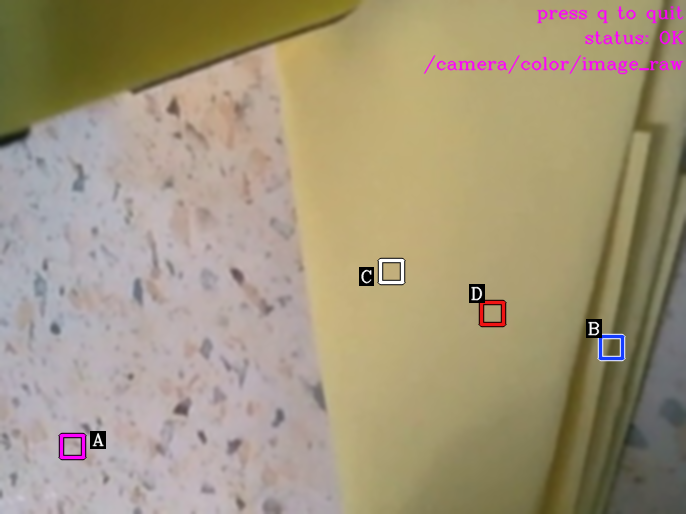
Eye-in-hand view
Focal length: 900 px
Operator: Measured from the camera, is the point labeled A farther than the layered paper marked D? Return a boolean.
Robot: True
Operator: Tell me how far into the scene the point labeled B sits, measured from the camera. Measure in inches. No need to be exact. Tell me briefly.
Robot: Looks like 3 inches.
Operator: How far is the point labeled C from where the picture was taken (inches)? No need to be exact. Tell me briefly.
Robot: Maybe 3 inches.
